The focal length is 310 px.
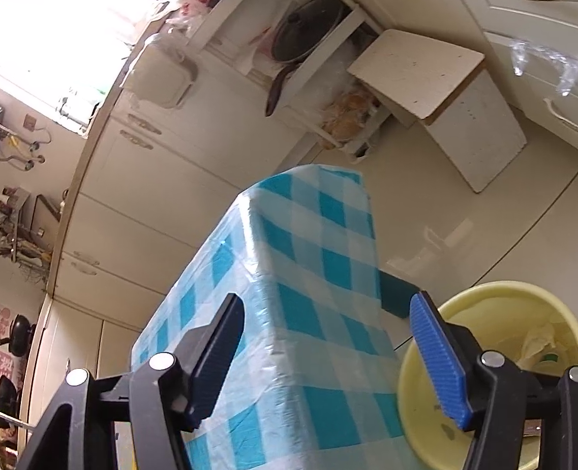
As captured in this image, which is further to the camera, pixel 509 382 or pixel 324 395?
pixel 324 395

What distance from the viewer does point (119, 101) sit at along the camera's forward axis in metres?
0.87

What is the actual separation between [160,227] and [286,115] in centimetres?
67.9

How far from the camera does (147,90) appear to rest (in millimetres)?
769

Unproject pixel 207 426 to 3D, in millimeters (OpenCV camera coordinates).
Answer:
(-94, 205, 285)

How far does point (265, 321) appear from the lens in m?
0.27

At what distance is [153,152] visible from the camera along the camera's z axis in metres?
1.02

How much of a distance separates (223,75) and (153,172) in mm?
436

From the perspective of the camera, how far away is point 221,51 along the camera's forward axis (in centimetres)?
83.3

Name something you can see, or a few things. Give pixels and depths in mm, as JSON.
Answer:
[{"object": "yellow bin", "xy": [427, 398], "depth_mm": 319}]

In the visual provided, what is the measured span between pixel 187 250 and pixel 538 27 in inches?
53.88

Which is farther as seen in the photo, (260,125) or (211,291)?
(260,125)

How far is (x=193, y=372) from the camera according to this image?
0.07 metres

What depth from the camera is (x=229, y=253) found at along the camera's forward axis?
14.96 inches

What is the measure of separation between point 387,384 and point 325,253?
0.664ft

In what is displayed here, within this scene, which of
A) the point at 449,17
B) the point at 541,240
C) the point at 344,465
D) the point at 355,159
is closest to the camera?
the point at 344,465

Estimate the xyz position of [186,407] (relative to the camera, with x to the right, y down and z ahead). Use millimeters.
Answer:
(-27, 42, 66)

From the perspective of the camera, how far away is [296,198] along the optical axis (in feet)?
1.52
